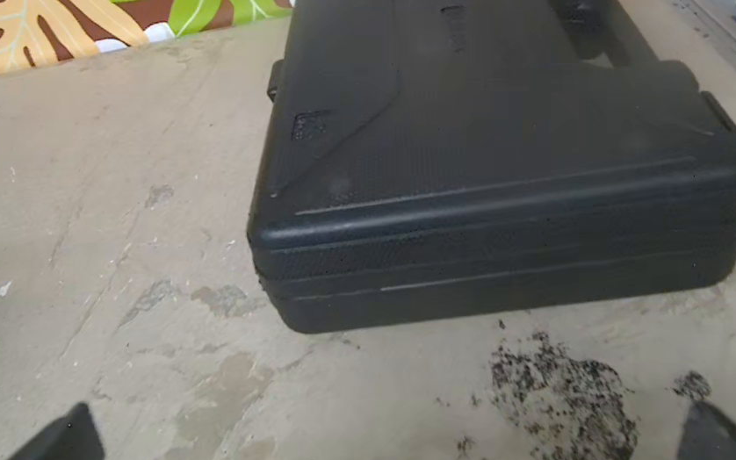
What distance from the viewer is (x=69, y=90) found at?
0.448 m

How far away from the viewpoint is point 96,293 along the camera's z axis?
0.308m

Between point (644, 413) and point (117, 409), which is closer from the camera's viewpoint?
point (644, 413)

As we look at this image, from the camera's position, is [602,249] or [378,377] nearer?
[602,249]

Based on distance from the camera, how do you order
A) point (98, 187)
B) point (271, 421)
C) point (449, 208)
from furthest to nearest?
point (98, 187) → point (271, 421) → point (449, 208)

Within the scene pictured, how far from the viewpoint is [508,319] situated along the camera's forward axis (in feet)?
0.841

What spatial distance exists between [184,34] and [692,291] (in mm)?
448

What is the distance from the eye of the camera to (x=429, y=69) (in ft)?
0.877

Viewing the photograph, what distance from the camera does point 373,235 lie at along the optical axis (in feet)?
0.725

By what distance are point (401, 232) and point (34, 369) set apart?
18.5cm

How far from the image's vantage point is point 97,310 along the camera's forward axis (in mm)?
302

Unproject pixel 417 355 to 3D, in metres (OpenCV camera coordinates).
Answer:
(0.021, 0.045, 0.254)

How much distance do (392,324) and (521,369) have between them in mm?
53

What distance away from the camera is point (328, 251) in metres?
0.225

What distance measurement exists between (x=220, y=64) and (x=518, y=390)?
312 mm

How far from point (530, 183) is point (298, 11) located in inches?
7.25

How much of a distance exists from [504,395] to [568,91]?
11.5 cm

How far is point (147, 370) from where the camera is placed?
0.902 feet

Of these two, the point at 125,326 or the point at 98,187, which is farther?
the point at 98,187

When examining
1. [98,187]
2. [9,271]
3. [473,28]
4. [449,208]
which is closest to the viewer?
[449,208]

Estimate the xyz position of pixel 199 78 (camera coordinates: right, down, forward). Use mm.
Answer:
(-124, -106, 428)

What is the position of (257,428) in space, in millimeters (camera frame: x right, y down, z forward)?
(-42, 69, 248)

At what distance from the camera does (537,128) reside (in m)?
0.229
